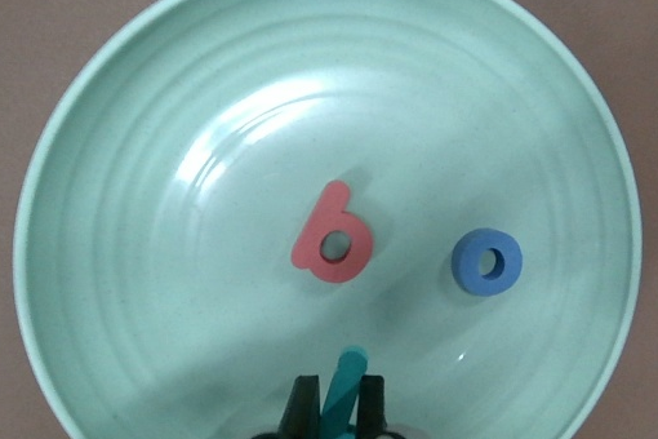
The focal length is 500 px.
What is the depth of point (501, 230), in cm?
18.4
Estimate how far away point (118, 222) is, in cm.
16.0
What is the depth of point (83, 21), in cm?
15.8
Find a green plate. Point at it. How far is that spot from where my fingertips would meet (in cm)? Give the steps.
Where the fingertips would meet: at (337, 405), depth ≈ 16.4 cm
Green plate: at (185, 159), depth ≈ 16.3 cm
Ahead = object depth - fingertip depth = 16.3 - 16.4 = -0.1 cm
Right of the fingertips ≈ -5.0 cm
Down from the fingertips ≈ -8.1 cm
Straight-line distance = sqrt(ahead^2 + right^2 + down^2) = sqrt((-0.1)^2 + (-5.0)^2 + (-8.1)^2) = 9.5 cm
